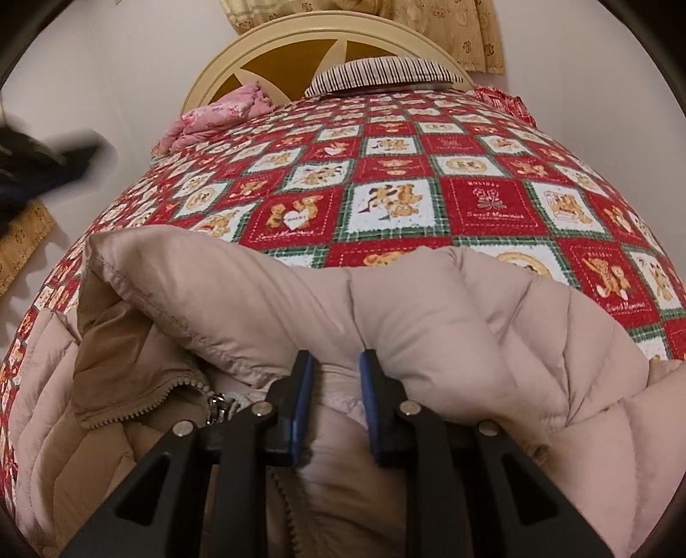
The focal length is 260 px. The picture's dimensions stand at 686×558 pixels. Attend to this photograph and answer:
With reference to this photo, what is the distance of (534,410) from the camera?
6.8cm

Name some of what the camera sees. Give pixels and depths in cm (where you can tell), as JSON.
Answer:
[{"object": "pink folded blanket", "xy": [215, 116], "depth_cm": 89.4}, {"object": "cream headboard", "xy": [257, 47]}, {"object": "beige quilted puffer jacket", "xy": [450, 309]}, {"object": "striped pillow", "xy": [386, 73], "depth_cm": 75.4}]

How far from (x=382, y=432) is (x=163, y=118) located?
214.3 cm

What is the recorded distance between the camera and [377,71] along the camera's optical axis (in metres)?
0.758

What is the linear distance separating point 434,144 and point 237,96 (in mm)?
1217

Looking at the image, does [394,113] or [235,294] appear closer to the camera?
[235,294]

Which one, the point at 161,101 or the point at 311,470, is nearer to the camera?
the point at 311,470

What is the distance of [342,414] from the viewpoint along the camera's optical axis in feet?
0.308

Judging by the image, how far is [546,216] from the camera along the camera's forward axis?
0.558 ft

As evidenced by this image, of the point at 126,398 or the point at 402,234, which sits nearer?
the point at 126,398

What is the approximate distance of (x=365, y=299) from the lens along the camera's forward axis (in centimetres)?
12.2

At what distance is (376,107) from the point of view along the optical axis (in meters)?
0.588

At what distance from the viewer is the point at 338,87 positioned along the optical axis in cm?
82.7

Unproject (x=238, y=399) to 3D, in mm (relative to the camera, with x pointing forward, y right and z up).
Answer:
(105, -43, -49)

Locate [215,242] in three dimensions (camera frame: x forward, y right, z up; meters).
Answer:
(0.123, -0.061, 0.025)

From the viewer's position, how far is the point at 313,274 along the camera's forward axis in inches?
5.13

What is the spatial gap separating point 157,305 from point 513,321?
0.163m

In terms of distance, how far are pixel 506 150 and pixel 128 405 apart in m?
0.475
